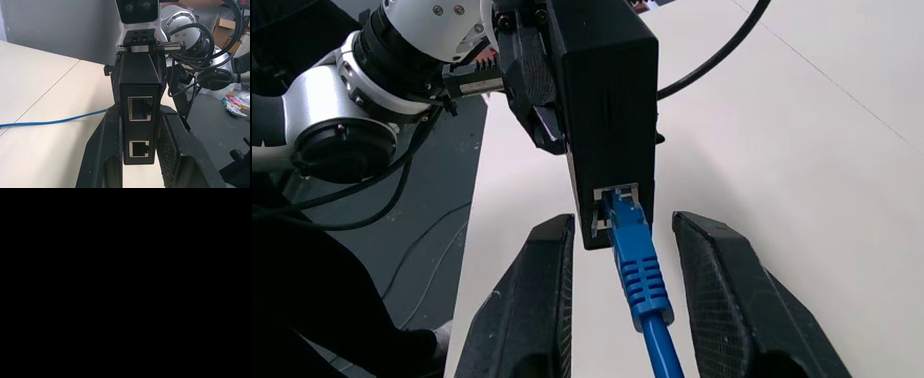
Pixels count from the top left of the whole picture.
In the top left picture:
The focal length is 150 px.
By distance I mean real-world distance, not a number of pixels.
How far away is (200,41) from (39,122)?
344mm

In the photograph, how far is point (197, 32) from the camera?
0.851 feet

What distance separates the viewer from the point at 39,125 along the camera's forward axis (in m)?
0.31

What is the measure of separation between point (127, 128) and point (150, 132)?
0.01m

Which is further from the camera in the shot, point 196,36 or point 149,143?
point 196,36

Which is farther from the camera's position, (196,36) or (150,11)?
(196,36)

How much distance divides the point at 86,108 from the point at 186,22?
0.915 ft

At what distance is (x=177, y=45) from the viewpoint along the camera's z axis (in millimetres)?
147

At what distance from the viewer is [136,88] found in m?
0.08

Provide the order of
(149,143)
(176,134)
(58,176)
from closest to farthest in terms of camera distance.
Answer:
(176,134)
(149,143)
(58,176)

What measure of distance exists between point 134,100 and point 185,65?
26.4 cm

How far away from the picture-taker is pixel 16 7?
2.212ft

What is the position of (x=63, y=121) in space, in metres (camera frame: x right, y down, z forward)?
(-0.132, 0.058, 0.326)

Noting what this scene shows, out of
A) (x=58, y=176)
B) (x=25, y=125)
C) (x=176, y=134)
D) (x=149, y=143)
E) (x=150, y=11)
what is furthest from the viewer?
(x=25, y=125)

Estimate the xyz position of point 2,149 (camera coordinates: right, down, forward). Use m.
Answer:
(-0.202, 0.090, 0.250)

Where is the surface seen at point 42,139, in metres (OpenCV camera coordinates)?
(-0.152, 0.083, 0.281)

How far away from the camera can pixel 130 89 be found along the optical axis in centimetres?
7.6

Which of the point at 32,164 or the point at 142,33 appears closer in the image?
the point at 142,33

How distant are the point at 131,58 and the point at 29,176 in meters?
0.24

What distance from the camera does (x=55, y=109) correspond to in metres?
0.35

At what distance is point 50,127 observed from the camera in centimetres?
30.8

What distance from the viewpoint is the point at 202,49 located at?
0.925 feet

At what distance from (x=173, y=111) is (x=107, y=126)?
3.6 centimetres
